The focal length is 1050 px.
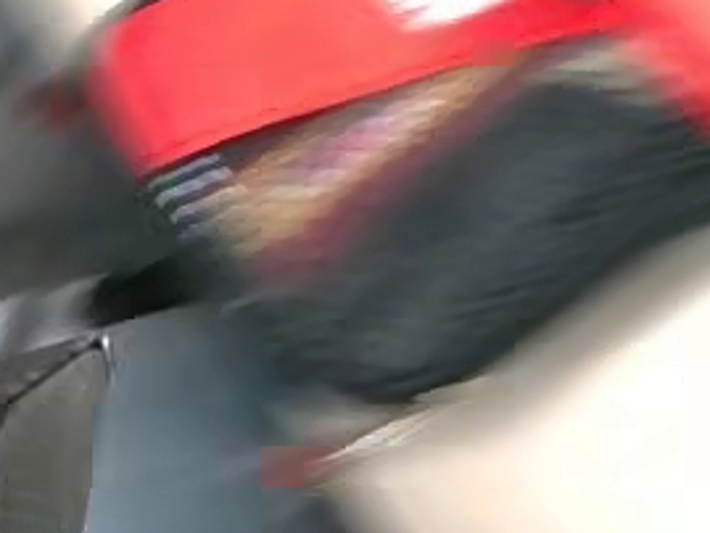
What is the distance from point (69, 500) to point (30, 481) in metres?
0.013

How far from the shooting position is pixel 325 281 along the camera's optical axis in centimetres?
24.1

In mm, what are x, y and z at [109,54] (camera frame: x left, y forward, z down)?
(62, 264, -54)

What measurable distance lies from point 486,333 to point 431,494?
0.124 feet

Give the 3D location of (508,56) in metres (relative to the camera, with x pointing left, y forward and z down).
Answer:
(-0.037, 0.251, -0.050)

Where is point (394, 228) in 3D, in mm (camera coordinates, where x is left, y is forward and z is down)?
(-9, 243, -9)

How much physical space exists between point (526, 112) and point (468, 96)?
0.047ft

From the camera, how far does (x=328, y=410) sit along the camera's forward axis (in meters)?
0.239

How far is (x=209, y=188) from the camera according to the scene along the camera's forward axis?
252 millimetres

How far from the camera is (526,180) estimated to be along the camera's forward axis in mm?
242

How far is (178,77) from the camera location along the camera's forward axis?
25.9cm

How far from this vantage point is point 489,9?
0.255 metres

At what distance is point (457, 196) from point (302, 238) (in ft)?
0.123

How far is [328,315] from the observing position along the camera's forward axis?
9.40 inches

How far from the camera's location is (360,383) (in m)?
0.235

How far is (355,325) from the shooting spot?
0.779 ft
